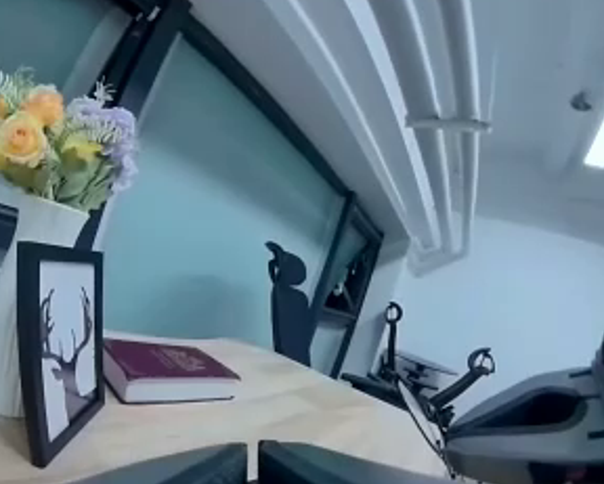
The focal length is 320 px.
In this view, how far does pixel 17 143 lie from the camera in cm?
19.1

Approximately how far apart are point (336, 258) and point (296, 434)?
1986 mm

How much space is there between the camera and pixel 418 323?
11.574ft

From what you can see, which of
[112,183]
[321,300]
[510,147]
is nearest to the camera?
[112,183]

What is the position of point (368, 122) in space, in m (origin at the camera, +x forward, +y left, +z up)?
(1.774, -0.376, 0.674)

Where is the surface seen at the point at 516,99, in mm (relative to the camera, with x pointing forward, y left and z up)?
(2743, -2061, 1404)

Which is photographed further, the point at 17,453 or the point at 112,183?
the point at 112,183

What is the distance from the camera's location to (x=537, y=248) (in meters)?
3.302

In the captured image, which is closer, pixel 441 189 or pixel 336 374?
pixel 441 189

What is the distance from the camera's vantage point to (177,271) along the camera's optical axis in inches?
47.93

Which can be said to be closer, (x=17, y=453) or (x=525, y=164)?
(x=17, y=453)

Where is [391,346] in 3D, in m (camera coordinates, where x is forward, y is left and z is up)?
(2.635, -0.795, -0.892)

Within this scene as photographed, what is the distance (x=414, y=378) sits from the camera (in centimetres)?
292.9

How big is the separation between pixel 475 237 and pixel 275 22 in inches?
135.31

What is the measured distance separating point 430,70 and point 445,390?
1778 mm

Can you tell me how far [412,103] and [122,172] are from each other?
152.3 cm

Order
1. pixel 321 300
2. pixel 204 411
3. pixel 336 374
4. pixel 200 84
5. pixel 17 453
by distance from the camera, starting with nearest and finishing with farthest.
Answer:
pixel 17 453 < pixel 204 411 < pixel 200 84 < pixel 321 300 < pixel 336 374

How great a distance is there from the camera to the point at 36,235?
0.255 metres

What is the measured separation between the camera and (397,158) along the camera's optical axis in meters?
2.085

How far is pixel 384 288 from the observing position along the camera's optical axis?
10.230ft

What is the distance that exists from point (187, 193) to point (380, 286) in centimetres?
238.5

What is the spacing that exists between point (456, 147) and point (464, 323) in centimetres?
225.5

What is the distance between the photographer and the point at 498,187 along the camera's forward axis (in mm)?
3696
